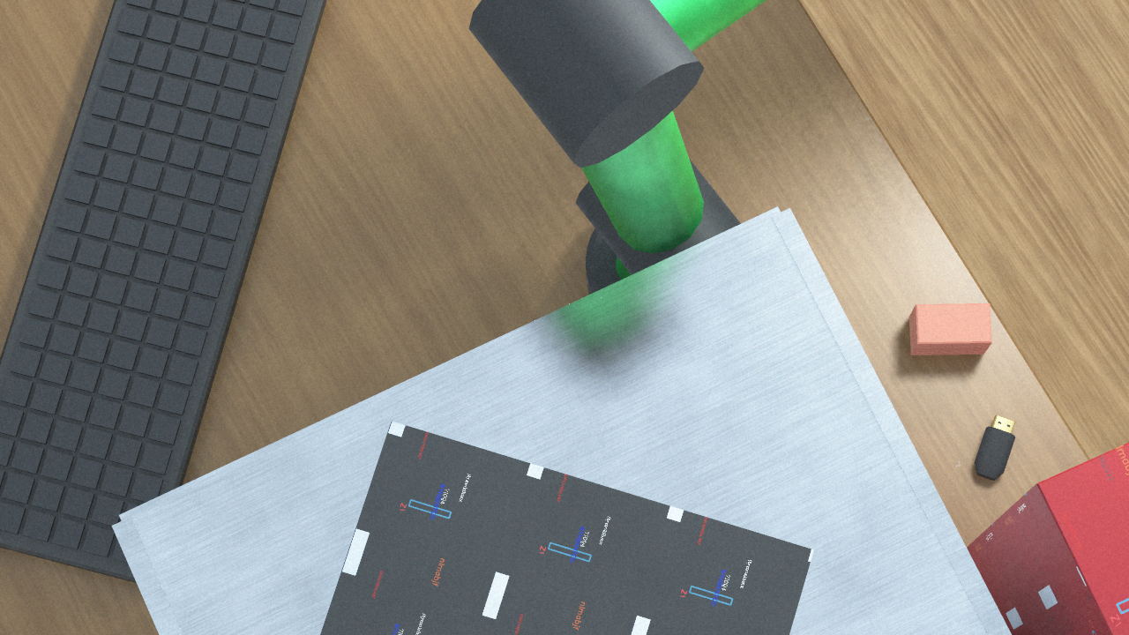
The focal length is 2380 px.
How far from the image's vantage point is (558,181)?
4.929 feet

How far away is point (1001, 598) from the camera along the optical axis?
1.321 m

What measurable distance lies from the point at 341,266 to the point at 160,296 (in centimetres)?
11.3

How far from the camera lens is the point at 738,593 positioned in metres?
1.160

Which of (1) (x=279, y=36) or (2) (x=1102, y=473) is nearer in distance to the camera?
(2) (x=1102, y=473)

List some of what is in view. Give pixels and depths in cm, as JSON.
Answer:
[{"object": "keyboard", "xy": [142, 265], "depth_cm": 147.7}]

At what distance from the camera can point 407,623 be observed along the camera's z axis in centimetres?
116.0

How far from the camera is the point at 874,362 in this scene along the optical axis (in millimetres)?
1472

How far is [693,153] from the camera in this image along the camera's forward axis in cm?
150.5

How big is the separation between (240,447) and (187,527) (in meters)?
0.282

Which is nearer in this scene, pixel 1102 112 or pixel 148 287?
pixel 148 287

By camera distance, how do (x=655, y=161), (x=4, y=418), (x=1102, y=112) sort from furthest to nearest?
(x=1102, y=112) > (x=4, y=418) > (x=655, y=161)

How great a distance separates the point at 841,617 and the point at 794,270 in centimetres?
17.7

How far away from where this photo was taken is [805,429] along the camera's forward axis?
3.912ft

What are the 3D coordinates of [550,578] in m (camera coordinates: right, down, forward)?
(-0.007, 0.127, 1.164)

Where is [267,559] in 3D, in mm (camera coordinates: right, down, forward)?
(-147, 120, 1183)

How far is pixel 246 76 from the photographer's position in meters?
1.504

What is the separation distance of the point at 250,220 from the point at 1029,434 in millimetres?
499
